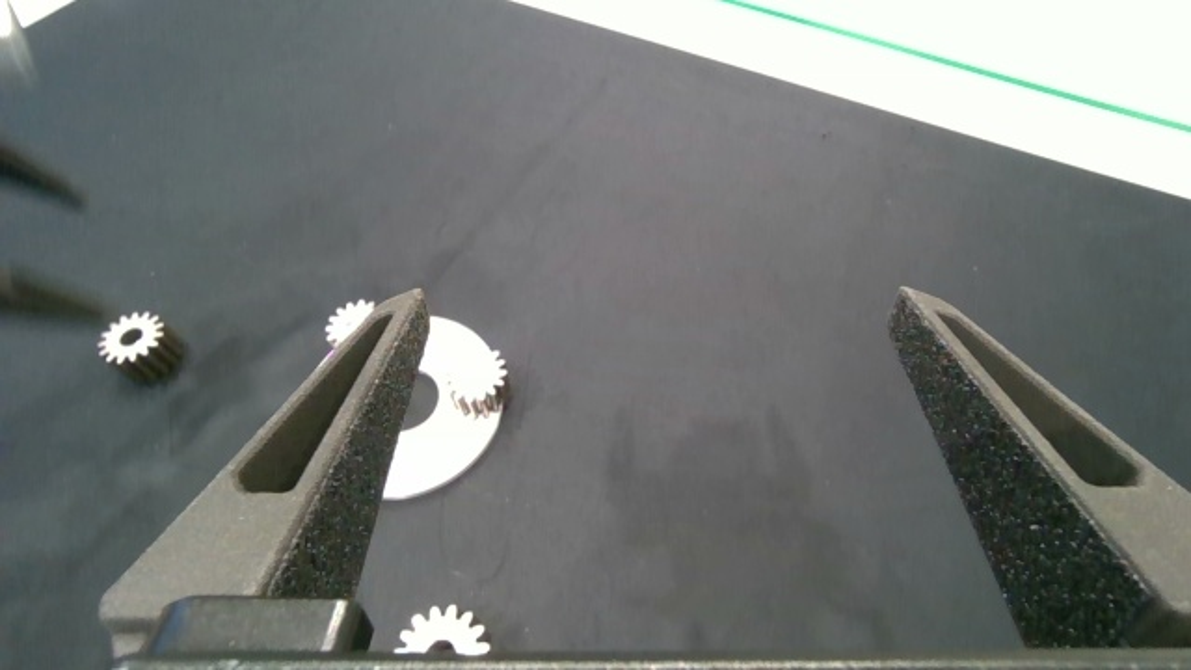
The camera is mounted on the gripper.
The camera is 39.1 cm above the table.
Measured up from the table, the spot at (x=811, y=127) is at 0.0 cm.
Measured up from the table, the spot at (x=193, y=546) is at 31.9 cm.
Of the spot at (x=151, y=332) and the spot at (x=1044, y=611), the spot at (x=1044, y=611) is higher.
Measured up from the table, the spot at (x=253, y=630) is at 32.5 cm.
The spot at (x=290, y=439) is 31.0 cm above the table.
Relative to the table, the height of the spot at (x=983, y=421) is 30.6 cm.
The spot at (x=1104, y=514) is 32.0 cm above the table.
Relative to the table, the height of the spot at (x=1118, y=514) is 32.0 cm.
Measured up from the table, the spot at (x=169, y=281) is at 0.0 cm.
